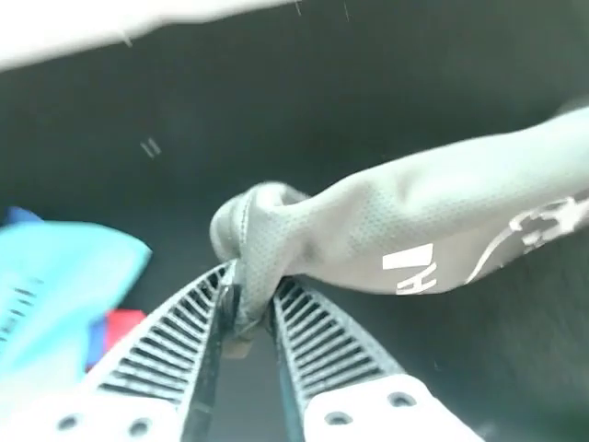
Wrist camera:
Q1. Estimate the camera's range to the point at (x=40, y=20).
A1. around 394 millimetres

Q2. Does the point at (x=164, y=421) appear deeper in the image than the point at (x=23, y=165)? Write 1 for yes and 0 for no.
A2. 0

Q3. How far is the point at (x=118, y=92) from me, looking through this camera?
A3. around 393 millimetres

Q4. Depth reading at the point at (x=417, y=114)?
A4. around 387 millimetres

Q5. How far apart, point to point, are the point at (x=354, y=122) and the point at (x=417, y=114)?
A5. around 58 millimetres

Q6. Give me the depth of the point at (x=410, y=144).
A6. around 380 millimetres

Q7. I'm wondering how far the point at (x=23, y=165) is from the point at (x=410, y=144).
A7. around 361 millimetres

Q8. The point at (x=354, y=122) — depth?
A8. around 397 millimetres

